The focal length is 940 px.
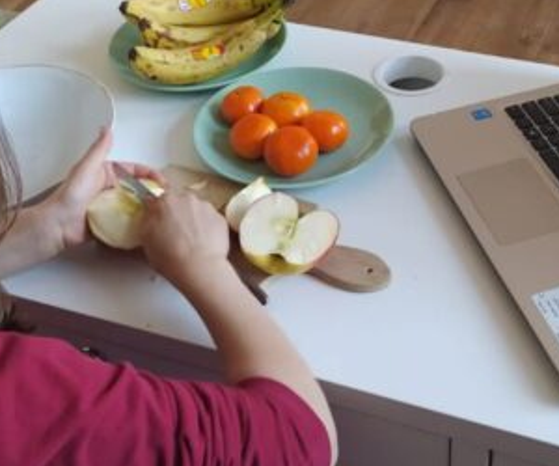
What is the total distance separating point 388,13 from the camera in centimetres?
255

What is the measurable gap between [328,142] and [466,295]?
0.80ft

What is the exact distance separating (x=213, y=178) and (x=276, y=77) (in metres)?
0.17

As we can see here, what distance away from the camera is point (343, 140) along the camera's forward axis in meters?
0.98

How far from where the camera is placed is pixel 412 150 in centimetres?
97

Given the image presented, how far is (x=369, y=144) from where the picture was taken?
0.97 metres

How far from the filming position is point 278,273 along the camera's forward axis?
843 millimetres

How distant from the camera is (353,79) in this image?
104cm

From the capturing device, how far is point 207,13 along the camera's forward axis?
1.20 metres

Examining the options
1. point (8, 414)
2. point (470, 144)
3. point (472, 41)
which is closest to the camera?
point (8, 414)

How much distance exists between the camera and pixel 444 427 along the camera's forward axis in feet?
2.43

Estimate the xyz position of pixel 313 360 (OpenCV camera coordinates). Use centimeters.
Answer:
(3, 10, 78)

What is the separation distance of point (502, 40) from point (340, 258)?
174 cm

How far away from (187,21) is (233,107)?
0.24 metres

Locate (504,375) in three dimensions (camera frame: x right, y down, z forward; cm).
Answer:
(18, 11, 74)

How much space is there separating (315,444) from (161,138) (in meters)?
0.44

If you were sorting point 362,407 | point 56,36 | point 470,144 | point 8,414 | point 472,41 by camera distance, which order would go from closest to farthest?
point 8,414 → point 362,407 → point 470,144 → point 56,36 → point 472,41

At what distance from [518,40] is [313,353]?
1.84m

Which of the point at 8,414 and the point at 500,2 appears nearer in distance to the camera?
the point at 8,414

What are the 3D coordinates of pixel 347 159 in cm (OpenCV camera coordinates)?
(7, -8, 96)

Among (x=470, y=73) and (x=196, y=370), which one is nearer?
(x=196, y=370)

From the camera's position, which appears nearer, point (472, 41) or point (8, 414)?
point (8, 414)

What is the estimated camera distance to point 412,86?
1078mm
